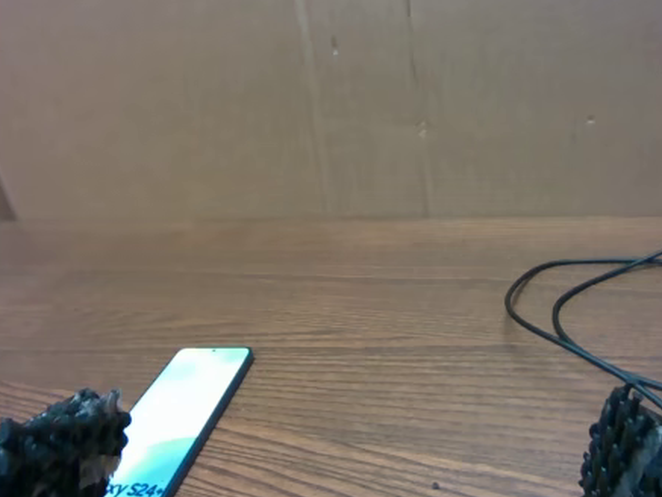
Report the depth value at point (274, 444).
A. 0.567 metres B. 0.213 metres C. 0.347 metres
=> C
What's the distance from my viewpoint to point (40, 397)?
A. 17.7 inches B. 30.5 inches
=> A
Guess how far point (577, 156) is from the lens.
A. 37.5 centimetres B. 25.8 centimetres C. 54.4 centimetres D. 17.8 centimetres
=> C
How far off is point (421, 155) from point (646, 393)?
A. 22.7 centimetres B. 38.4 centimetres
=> B
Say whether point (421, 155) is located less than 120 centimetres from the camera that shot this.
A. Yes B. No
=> A
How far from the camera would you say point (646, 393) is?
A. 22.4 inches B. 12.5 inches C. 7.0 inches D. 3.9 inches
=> B
